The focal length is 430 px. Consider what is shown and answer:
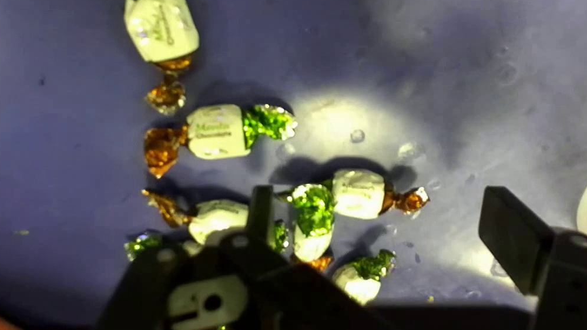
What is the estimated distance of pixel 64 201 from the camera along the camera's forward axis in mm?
179

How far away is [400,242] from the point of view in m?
0.20

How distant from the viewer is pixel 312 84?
16.2cm

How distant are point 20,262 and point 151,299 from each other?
0.14 meters

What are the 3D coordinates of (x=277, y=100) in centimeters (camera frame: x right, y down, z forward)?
(-0.6, -2.5, 16.4)

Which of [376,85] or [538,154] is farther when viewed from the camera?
[538,154]

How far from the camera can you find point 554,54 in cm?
16.3

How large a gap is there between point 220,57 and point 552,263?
0.12 m

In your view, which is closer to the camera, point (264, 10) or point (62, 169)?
point (264, 10)

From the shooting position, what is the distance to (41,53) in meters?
0.15

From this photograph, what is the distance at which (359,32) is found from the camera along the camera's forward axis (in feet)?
0.50

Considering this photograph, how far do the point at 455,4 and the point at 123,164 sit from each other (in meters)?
0.14

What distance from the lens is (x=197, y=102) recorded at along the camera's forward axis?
0.16m

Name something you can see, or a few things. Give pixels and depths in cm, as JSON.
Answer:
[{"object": "blue table", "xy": [416, 62], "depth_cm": 16.0}]

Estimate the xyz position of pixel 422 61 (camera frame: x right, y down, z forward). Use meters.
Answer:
(0.048, -0.039, 0.160)

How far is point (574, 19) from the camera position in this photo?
0.514 feet

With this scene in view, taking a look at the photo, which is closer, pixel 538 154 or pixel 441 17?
pixel 441 17

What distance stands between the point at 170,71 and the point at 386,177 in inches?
3.82
